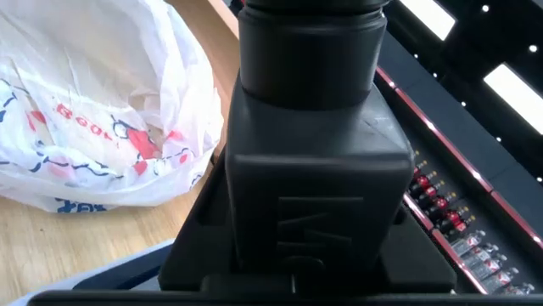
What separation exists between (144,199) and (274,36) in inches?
7.59

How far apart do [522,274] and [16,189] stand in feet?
7.733

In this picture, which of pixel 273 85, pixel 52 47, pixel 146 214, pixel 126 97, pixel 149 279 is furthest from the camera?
pixel 126 97

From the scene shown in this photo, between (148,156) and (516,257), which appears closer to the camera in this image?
(148,156)

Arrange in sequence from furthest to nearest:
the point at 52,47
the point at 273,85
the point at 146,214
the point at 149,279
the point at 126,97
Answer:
1. the point at 126,97
2. the point at 52,47
3. the point at 146,214
4. the point at 149,279
5. the point at 273,85

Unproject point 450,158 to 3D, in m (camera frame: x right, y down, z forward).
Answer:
(1.253, 0.027, 1.899)

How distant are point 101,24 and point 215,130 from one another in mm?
182

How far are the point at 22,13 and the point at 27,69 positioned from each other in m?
0.078

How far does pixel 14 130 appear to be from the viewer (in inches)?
6.16

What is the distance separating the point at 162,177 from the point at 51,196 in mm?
81

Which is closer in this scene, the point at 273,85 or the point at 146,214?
the point at 273,85

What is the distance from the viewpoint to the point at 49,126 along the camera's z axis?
8.80 inches

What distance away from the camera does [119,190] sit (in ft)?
0.618

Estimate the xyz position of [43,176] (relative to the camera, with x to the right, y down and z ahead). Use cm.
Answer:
(-12.5, 1.2, 15.5)

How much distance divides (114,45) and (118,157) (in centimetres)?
16.3

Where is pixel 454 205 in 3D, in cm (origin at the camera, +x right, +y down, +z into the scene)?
(124.6, 33.9, 184.6)

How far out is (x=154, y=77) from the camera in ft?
1.174

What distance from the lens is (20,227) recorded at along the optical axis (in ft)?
0.515

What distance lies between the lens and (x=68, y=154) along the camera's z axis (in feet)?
0.546

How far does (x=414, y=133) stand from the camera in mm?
2075

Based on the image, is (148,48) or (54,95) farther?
(148,48)

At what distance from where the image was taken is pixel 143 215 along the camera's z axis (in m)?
0.247

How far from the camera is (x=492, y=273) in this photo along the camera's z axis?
1.699 meters
